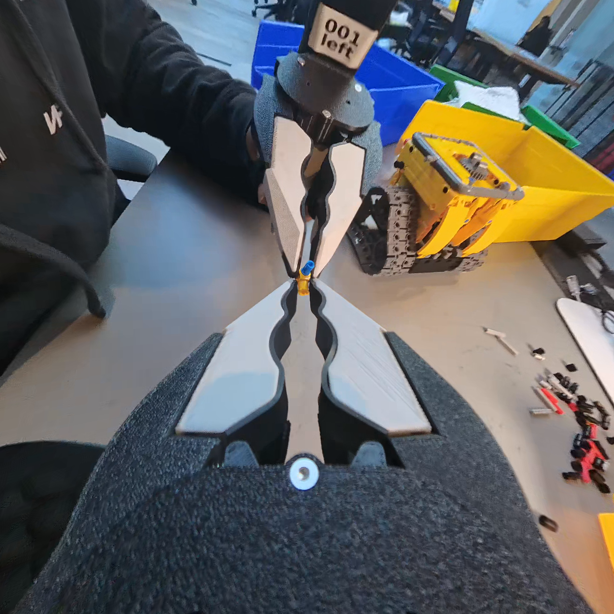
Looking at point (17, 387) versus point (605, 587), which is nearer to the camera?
point (17, 387)

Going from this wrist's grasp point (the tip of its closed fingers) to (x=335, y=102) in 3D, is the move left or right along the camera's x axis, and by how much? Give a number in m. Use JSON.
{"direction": "right", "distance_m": 0.019}

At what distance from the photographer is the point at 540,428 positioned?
0.785 feet

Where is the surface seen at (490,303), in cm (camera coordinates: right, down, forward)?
(23.1, -0.5, 32.4)

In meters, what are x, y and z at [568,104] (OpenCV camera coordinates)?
(3.979, -3.084, 3.921)

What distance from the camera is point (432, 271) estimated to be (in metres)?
0.305

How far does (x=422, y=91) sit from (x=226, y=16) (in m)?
4.204

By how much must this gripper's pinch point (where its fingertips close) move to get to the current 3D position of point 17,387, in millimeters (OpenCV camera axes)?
(-174, 63, 2)

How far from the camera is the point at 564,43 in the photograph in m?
4.065

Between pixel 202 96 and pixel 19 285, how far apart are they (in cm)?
24.1

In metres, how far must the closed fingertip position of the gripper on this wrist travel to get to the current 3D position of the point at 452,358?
0.191

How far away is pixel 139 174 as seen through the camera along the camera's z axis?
0.384 meters

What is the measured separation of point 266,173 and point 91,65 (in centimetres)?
25.1

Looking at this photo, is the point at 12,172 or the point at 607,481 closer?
the point at 12,172

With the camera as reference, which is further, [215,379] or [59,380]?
[59,380]

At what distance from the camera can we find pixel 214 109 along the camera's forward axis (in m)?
0.262

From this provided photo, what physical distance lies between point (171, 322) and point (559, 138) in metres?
0.786

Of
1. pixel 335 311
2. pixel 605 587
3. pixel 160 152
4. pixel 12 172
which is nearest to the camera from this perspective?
pixel 335 311

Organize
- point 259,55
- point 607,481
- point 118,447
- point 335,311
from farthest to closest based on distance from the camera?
1. point 259,55
2. point 607,481
3. point 335,311
4. point 118,447

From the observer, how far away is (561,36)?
4.047 meters

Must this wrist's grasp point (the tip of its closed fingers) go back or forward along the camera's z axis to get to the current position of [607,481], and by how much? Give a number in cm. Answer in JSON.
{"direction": "forward", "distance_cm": 7.5}

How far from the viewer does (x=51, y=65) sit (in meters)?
0.168

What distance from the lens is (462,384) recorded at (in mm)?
243

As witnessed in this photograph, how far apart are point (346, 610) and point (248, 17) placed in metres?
4.976

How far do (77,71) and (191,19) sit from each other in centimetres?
389.6

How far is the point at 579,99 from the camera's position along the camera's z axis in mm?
3797

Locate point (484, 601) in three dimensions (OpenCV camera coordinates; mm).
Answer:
(26, 43, 38)
